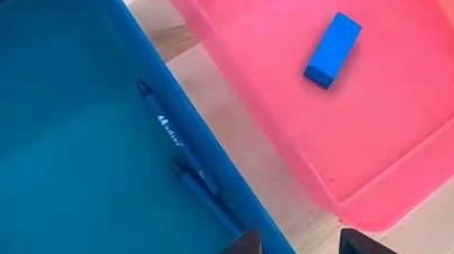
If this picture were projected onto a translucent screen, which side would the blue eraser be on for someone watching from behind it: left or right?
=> Left.
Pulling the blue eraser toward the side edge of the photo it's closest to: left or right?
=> Right.
